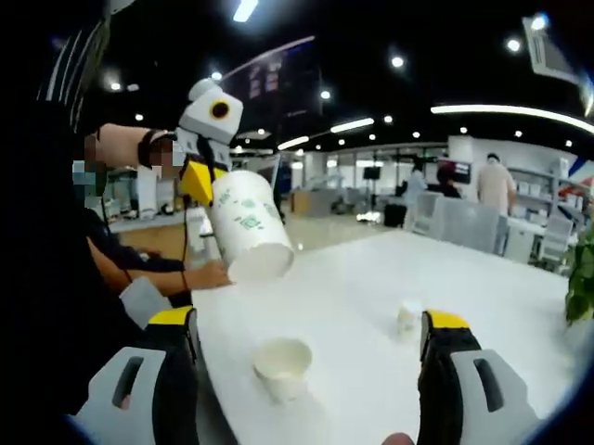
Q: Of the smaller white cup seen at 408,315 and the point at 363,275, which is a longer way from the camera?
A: the point at 363,275
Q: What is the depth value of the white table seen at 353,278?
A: 60.2 centimeters
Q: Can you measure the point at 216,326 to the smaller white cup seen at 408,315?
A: 39.1 centimeters
